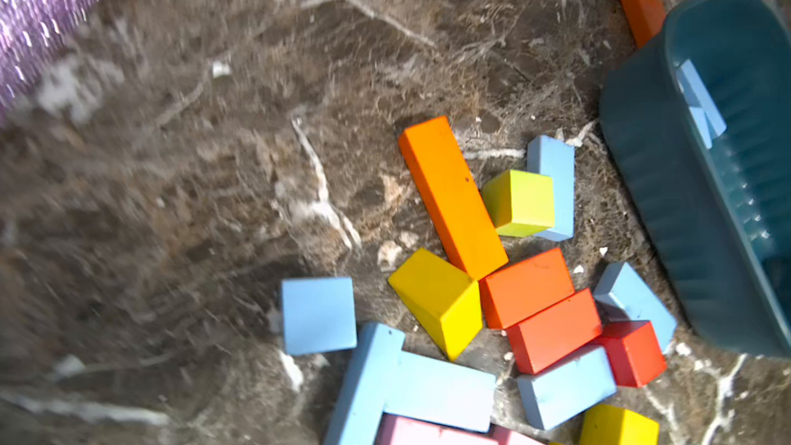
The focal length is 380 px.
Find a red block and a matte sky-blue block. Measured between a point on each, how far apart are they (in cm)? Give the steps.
Red block: at (546, 336), depth ≈ 22.2 cm
Matte sky-blue block: at (318, 299), depth ≈ 16.2 cm
Difference in the image plane ≈ 12.1 cm
Depth difference = 22.2 - 16.2 = 6.0 cm
Total distance = √(difference in the image plane² + depth difference²) = √(12.1² + 6.0²) = 13.5 cm
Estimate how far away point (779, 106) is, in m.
0.30
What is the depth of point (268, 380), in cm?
17.7
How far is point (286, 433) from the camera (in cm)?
17.6
